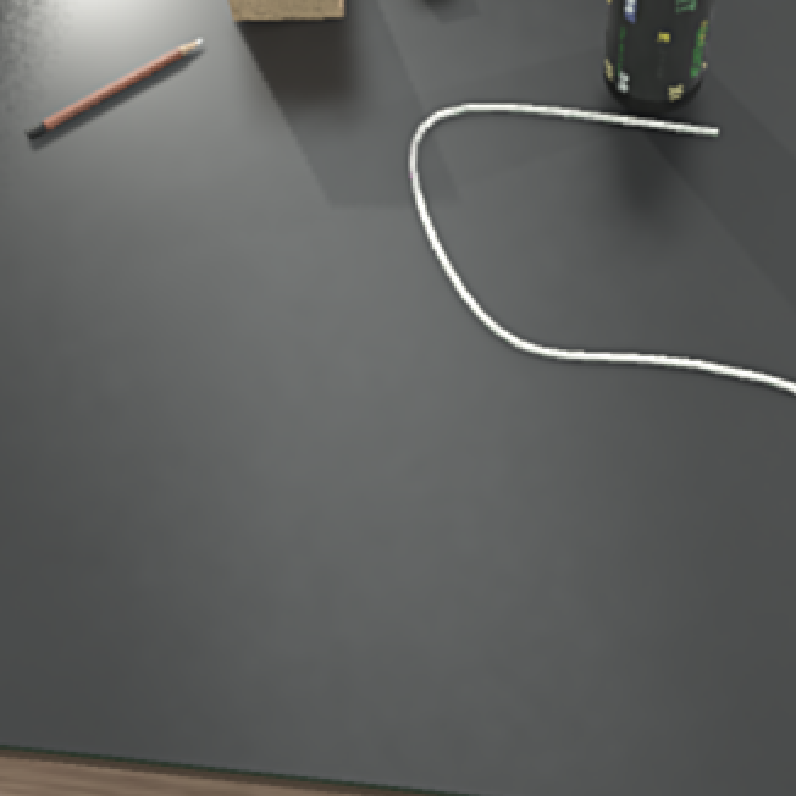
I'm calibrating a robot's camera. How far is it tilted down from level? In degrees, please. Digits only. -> 64
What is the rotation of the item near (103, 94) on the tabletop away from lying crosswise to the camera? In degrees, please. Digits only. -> 34
